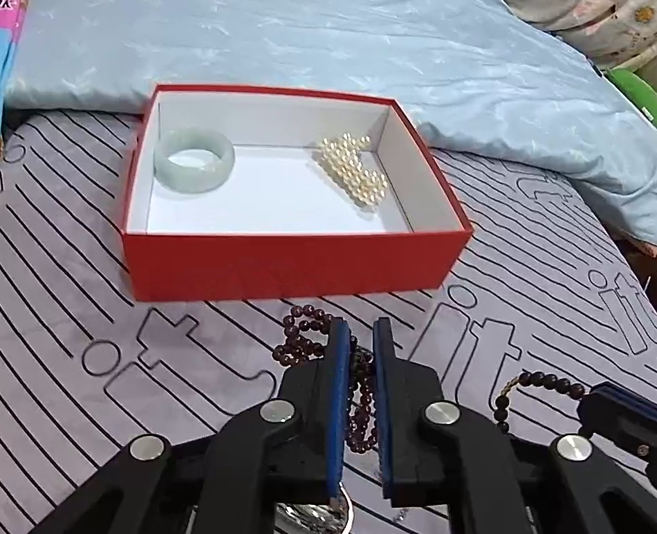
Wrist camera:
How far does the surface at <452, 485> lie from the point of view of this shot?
Its depth is about 0.07 m.
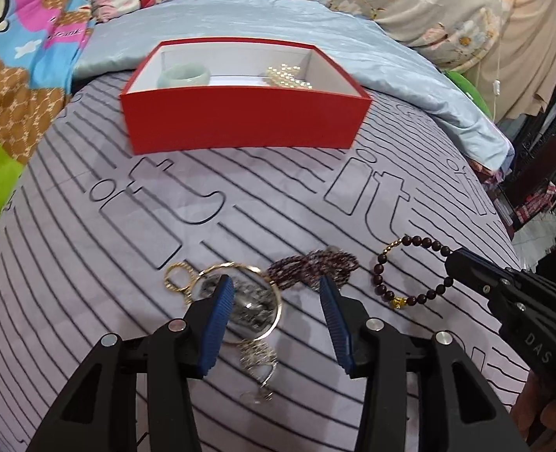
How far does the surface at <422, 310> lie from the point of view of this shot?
Its depth is about 0.17 m.
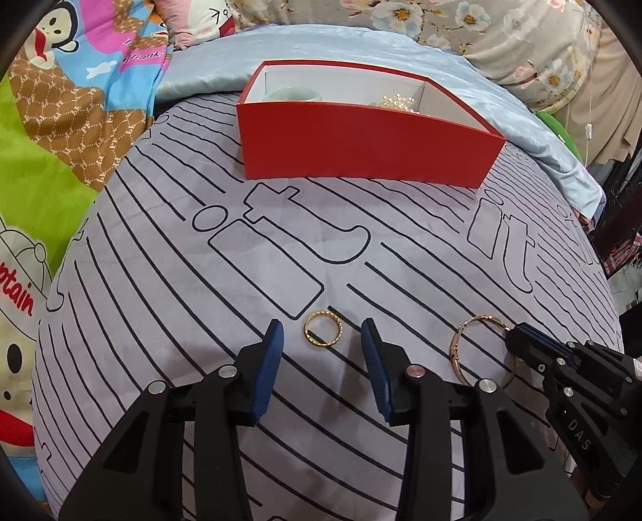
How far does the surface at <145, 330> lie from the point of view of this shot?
Its depth is about 0.11 m.
